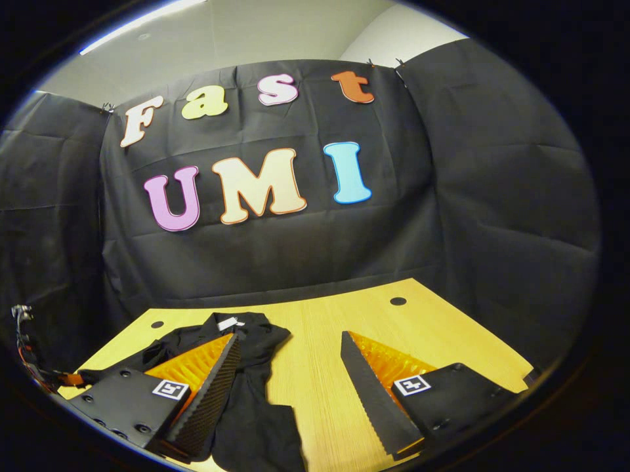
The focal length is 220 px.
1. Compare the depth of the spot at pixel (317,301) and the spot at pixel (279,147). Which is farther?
spot at pixel (279,147)
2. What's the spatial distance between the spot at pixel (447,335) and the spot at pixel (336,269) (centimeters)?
57.5
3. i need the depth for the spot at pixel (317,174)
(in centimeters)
84.5
